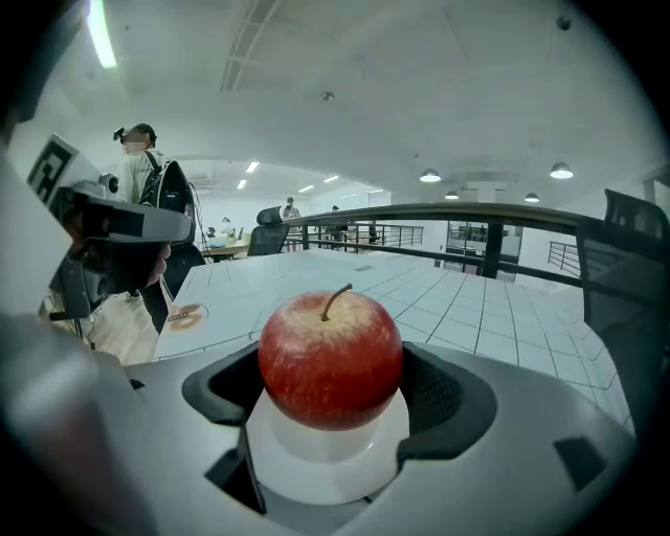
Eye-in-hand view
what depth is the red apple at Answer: 6 cm
